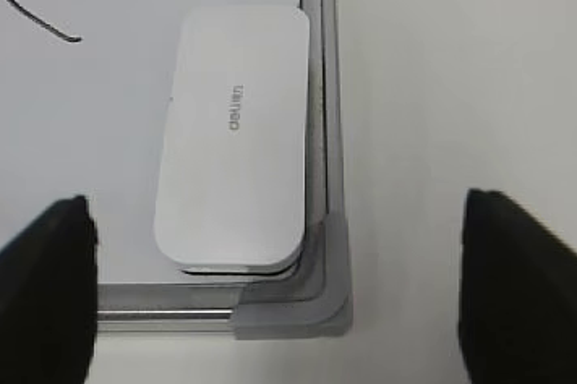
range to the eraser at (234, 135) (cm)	35
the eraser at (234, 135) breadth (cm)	6
